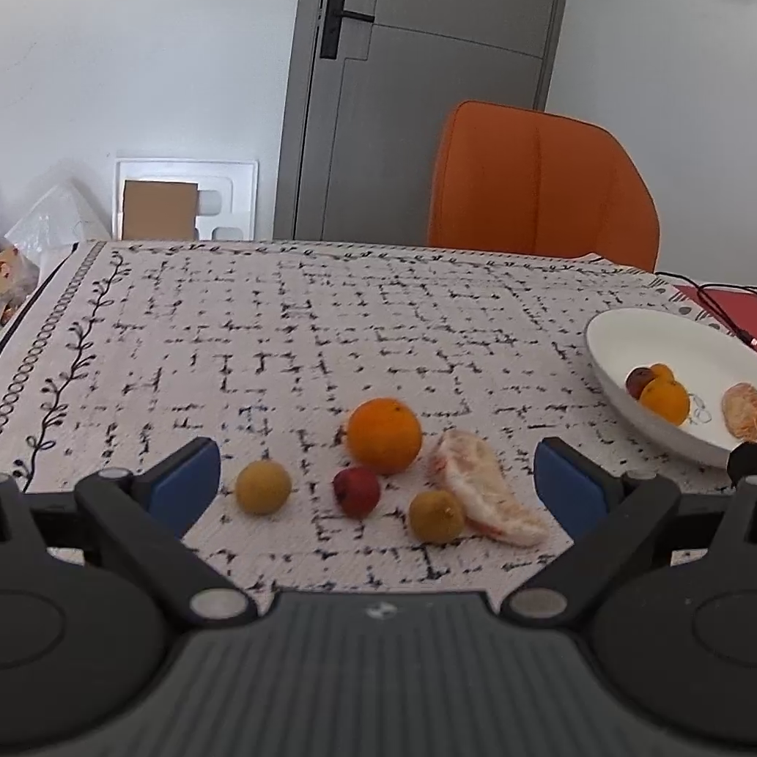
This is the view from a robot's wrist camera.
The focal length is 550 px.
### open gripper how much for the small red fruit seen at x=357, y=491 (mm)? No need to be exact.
25

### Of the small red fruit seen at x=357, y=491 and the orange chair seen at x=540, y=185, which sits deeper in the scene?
orange chair

